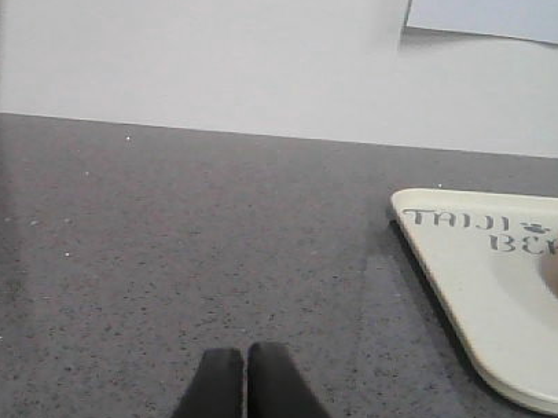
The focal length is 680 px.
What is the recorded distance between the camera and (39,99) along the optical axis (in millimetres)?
691

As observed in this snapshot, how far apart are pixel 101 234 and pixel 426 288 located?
0.673 ft

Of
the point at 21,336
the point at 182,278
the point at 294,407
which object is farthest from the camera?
the point at 182,278

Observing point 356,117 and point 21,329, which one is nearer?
point 21,329

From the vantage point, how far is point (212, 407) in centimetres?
9.1

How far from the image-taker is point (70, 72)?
0.684 m

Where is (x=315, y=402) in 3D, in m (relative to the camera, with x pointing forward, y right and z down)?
(0.096, 0.005, 0.027)

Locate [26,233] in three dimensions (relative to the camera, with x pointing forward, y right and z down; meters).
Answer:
(0.423, -0.160, 0.015)

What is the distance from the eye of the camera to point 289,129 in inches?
28.39

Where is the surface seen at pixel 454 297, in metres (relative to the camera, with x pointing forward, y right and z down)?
(0.399, 0.100, 0.051)

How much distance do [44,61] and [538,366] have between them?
54.3 cm

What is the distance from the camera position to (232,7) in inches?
26.48

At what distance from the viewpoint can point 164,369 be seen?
11.92 inches

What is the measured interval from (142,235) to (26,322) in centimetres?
11.6

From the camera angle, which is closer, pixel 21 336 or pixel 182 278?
pixel 21 336

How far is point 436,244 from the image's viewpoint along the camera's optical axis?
47.0cm

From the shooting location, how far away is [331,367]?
0.322 m

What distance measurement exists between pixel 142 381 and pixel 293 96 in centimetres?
46.4

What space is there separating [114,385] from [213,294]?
9.5 cm

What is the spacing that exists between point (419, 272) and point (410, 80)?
0.328m

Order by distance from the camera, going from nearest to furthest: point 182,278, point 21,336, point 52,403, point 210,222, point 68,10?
1. point 52,403
2. point 21,336
3. point 182,278
4. point 210,222
5. point 68,10

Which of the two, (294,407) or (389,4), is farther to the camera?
(389,4)

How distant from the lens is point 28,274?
14.75 inches
